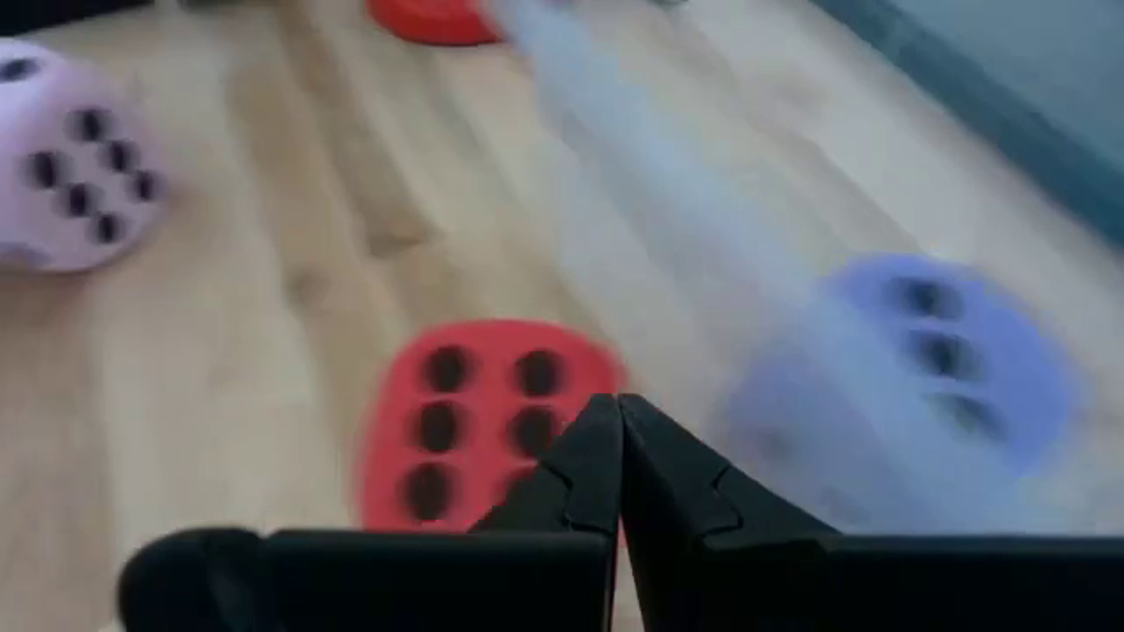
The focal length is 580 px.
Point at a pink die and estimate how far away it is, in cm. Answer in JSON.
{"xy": [83, 185], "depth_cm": 26.4}
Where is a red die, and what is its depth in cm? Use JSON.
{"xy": [494, 380], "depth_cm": 17.6}
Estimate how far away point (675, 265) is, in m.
0.294
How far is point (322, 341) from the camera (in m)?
0.272
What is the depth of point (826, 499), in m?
0.236
